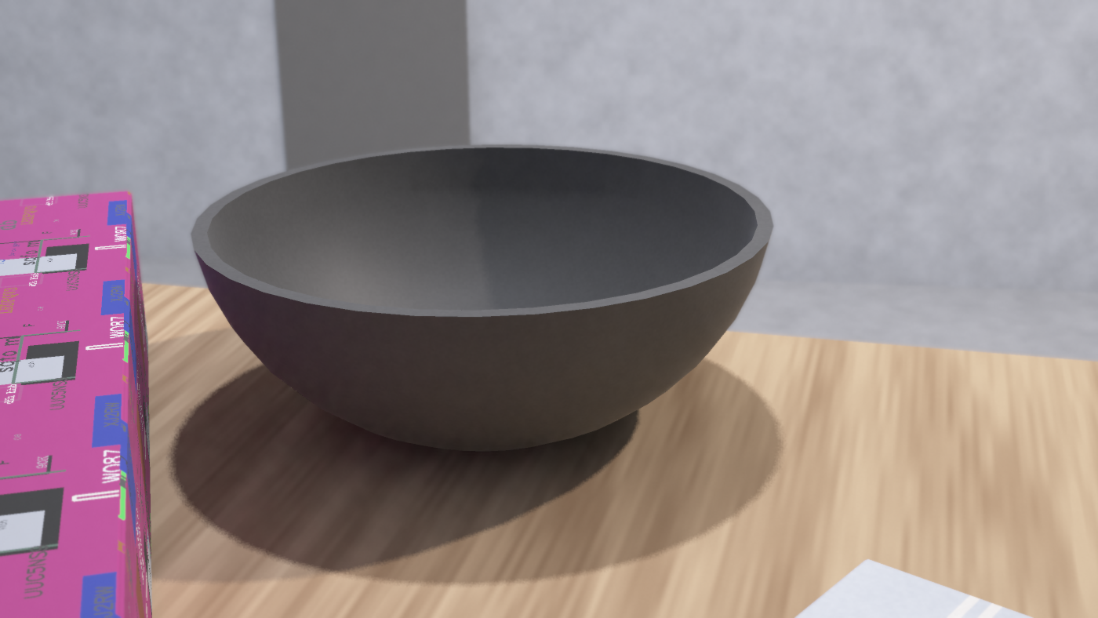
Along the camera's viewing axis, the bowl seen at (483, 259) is 331mm out.
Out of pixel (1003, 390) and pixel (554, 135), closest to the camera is pixel (1003, 390).
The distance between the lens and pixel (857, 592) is 163mm.
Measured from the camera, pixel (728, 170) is 2617mm away.
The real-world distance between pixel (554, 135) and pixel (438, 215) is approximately 2326mm.
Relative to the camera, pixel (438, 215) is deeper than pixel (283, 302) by 89mm.
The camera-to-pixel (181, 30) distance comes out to 2665mm.
